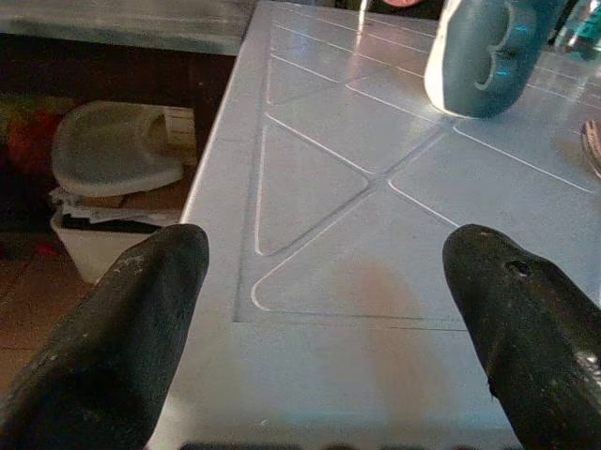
the spot at pixel (244,394) depth value: 101 mm
the spot at pixel (352,386) camera range: 108 mm
camera range to the spot at pixel (162,378): 72 mm
